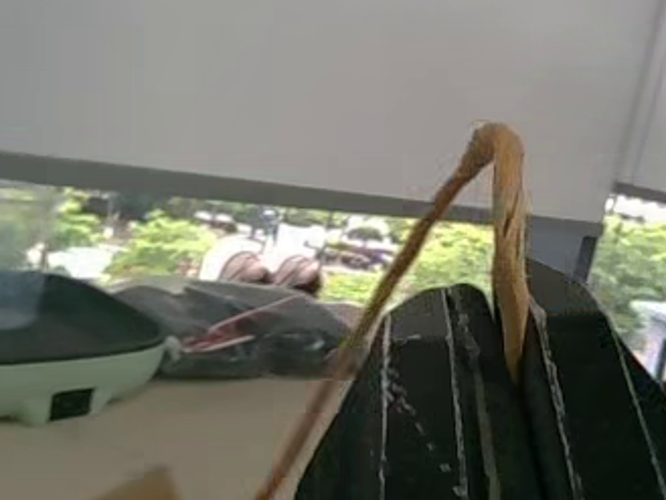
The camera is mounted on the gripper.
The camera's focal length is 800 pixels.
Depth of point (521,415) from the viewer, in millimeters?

67 millimeters.

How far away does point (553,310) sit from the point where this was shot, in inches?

Somewhere near 2.9 inches.

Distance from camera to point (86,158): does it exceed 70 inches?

nope

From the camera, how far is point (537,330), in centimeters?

It's 7.0 centimeters away.

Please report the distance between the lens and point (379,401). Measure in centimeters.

6.6 centimeters or so.

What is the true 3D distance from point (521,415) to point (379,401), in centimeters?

approx 1.2 centimeters

